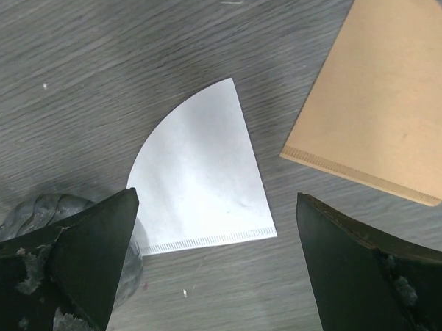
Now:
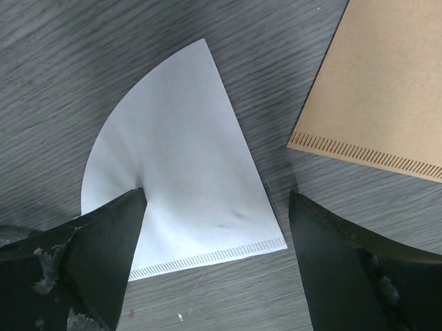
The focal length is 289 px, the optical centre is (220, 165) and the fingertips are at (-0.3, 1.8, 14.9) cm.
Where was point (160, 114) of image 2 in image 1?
[195, 125]
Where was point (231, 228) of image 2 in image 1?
[236, 215]
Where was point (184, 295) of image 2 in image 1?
[191, 272]
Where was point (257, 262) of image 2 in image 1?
[251, 247]
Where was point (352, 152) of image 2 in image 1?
[326, 164]
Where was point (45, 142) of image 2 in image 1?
[109, 137]
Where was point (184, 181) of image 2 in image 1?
[205, 175]
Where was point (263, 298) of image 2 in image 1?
[254, 281]
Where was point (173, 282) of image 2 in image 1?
[184, 259]
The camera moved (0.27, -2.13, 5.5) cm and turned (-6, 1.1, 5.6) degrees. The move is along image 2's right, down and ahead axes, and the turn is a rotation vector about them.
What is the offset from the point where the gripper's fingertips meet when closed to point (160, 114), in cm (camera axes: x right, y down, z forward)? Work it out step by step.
Match in image 1: (195, 125)
Lens distortion: small
Without the rotation = (195, 125) rotated by (6, -1.1, -5.6) degrees = (183, 97)
Shift in x = 183 − 160 = 23 px
Pixels from centre = 183 − 220 = -37 px
Depth = (focal length × move right − pixels from centre × move ahead) / shift = (289 × 0.27 − (-37) × 5.5) / 23 = (78.03 − (-203.5)) / 23 = 281.53 / 23 = 12.2 cm
Right of the camera = (x − centre x) × depth / focal length = (160 − 220) × 12.2 / 289 = -2.5 cm
Down from the camera = (y − centre y) × depth / focal length = (114 − 165) × 12.2 / 289 = -2.2 cm
Offset = (right, down, depth) − fingertips = (-2.5, -2.2, 12.2) − (-0.3, 1.8, 14.9) = (-2.2, -4.0, -2.7) cm
Is that point where the fingertips would close? no
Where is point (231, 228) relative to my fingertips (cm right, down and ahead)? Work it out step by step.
Match in image 1: (236, 215)
Lens distortion: small
Without the rotation = (236, 215) rotated by (6, -1.1, -5.6) degrees = (234, 183)
Shift in y = 183 − 228 = -45 px
Pixels from centre = 183 − 165 = 18 px
Depth = (focal length × move down − pixels from centre × move ahead) / shift = (289 × (-2.13) − 18 × 5.5) / (-45) = (-615.57 − 99) / (-45) = -714.57 / (-45) = 15.9 cm
Right of the camera = (x − centre x) × depth / focal length = (231 − 220) × 15.9 / 289 = 0.6 cm
Down from the camera = (y − centre y) × depth / focal length = (228 − 165) × 15.9 / 289 = 3.5 cm
Offset = (right, down, depth) − fingertips = (0.6, 3.5, 15.9) − (-0.3, 1.8, 14.9) = (0.9, 1.7, 1.0) cm
Is that point where the fingertips would close? no
